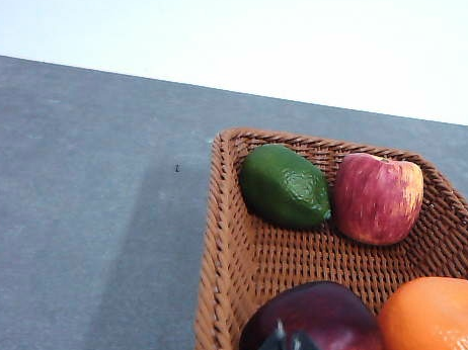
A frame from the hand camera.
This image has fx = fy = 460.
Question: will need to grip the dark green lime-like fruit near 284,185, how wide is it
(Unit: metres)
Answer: It's about 0.081m across.

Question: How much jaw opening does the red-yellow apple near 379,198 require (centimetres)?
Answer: Best guess: 6.7cm.

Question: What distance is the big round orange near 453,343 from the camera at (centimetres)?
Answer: 21.5cm.

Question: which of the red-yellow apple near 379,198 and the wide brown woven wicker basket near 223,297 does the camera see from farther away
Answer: The red-yellow apple, it's more distant.

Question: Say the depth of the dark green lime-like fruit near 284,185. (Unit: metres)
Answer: 0.348m or so.

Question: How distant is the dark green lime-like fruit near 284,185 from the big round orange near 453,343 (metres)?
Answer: Looks like 0.179m.

